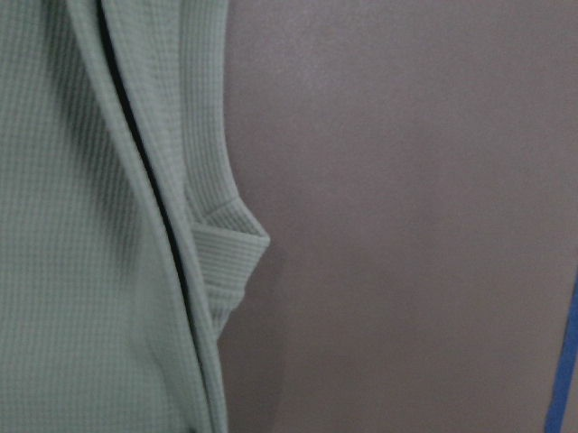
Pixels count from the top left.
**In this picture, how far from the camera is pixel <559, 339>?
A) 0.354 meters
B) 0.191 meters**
B

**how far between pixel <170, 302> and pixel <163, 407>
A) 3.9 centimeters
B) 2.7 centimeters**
A

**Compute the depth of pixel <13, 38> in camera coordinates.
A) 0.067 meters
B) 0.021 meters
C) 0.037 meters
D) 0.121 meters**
D

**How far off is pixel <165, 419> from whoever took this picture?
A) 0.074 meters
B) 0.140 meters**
B

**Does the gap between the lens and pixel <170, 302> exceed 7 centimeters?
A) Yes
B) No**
A

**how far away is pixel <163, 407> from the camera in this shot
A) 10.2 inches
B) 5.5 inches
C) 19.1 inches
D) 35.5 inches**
B

